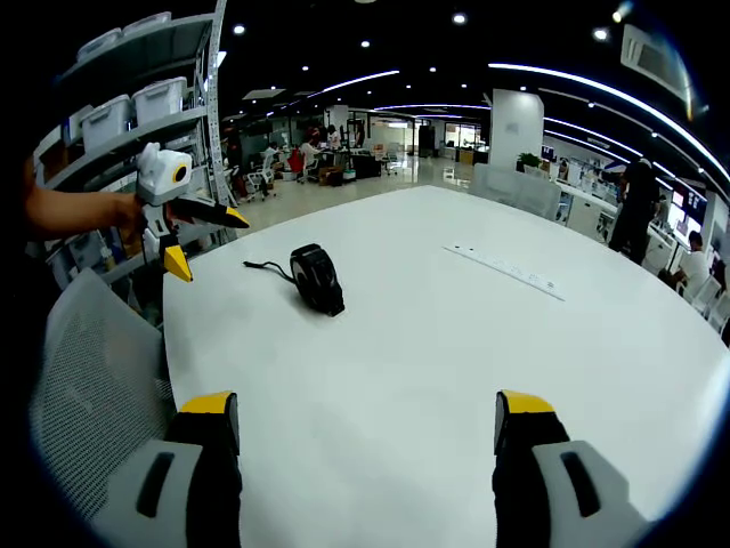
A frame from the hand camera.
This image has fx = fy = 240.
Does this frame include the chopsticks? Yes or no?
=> no
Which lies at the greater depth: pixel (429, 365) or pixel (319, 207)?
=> pixel (319, 207)
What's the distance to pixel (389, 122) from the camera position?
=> approximately 205.0 in
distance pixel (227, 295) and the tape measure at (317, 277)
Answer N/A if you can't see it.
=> approximately 8.1 in
